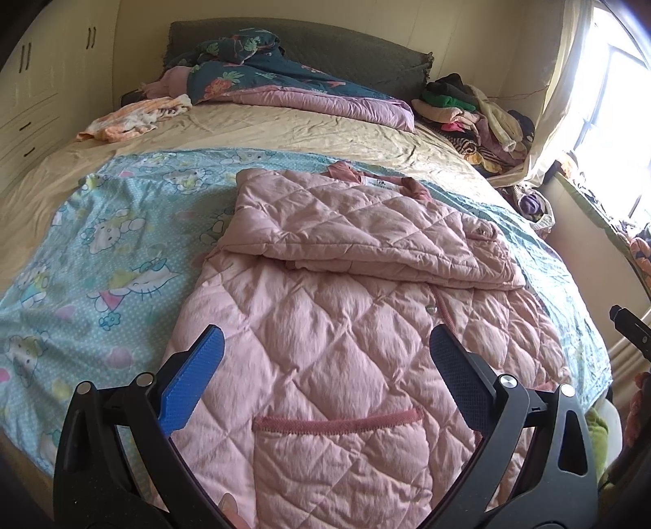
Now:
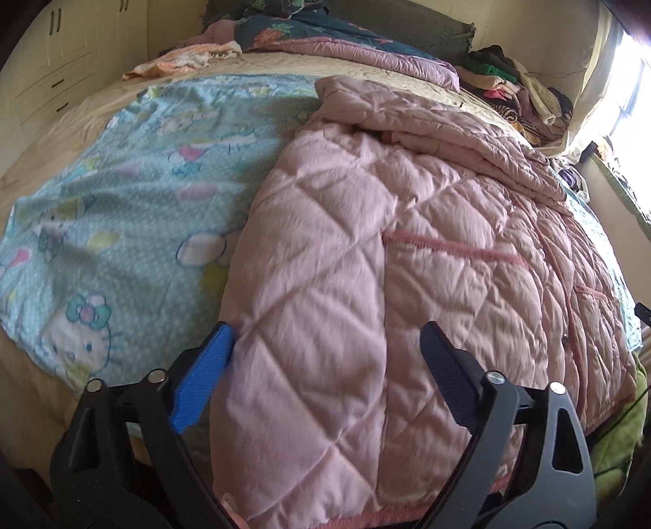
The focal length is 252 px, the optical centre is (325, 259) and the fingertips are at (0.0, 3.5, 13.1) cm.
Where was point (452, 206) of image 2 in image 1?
[335, 372]
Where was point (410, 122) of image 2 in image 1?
[313, 249]
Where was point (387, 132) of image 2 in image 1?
[289, 261]
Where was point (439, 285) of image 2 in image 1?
[295, 468]
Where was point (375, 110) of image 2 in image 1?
[276, 239]
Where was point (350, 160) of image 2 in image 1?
[238, 324]
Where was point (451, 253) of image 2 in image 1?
[316, 435]
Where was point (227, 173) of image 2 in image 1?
[141, 326]
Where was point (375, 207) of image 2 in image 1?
[247, 395]
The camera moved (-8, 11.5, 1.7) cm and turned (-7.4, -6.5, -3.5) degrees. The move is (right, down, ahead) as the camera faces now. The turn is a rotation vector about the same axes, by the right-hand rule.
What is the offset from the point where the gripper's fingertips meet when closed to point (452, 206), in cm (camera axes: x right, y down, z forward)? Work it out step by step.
In image 1: (335, 372)
Lens distortion: too large to triangulate
Depth by eye ≈ 18.8 cm
Right of the camera ≈ 10.6 cm
Down from the camera ≈ -4.4 cm
From the fingertips = (right, down, depth) − fingertips = (10.6, -4.4, 18.8) − (0.0, 3.5, 13.1) = (10.6, -7.9, 5.7) cm
Would the fingertips close on that exact spot? no
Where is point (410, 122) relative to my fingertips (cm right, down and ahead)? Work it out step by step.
In image 1: (313, 249)
Lens distortion: too large to triangulate
Depth by eye ≈ 25.1 cm
Right of the camera ≈ 10.0 cm
Down from the camera ≈ -16.0 cm
From the fingertips = (right, down, depth) − fingertips = (10.0, -16.0, 25.1) − (0.0, 3.5, 13.1) = (10.0, -19.5, 12.0) cm
Would the fingertips close on that exact spot? no
